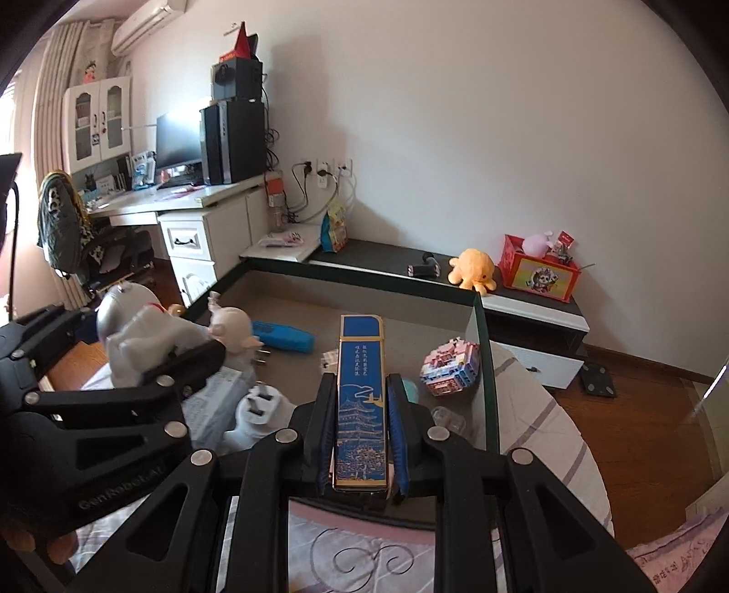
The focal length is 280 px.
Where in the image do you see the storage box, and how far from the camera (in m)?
(364, 296), 0.317 m

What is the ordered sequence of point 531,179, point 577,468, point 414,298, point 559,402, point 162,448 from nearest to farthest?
point 162,448 → point 577,468 → point 414,298 → point 531,179 → point 559,402

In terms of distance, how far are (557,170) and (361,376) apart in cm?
131.1

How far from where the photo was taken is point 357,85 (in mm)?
923

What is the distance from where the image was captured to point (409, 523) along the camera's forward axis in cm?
11.0

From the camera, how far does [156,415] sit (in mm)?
78

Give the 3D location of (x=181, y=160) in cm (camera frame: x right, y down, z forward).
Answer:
(-98.8, -84.0, 115.7)

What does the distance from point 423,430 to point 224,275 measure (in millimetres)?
283

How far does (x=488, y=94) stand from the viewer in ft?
2.625

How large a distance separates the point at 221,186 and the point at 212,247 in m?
0.277

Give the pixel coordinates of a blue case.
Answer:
[282,337]

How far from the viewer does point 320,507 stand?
11.8 cm

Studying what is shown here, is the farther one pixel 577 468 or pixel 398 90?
pixel 398 90

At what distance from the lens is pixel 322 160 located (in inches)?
45.76

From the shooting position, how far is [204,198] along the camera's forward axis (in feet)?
2.757

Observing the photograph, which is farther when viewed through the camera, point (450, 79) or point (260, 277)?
point (450, 79)

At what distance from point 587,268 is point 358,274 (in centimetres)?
135.9

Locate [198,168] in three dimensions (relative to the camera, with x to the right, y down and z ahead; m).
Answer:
(-0.892, -0.800, 1.226)

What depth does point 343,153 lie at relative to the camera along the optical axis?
1121 mm

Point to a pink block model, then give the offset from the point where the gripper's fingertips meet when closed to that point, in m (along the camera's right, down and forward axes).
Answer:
[449,366], offset (0.072, 0.008, 0.089)

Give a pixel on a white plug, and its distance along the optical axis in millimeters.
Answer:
(261, 410), 158 millimeters
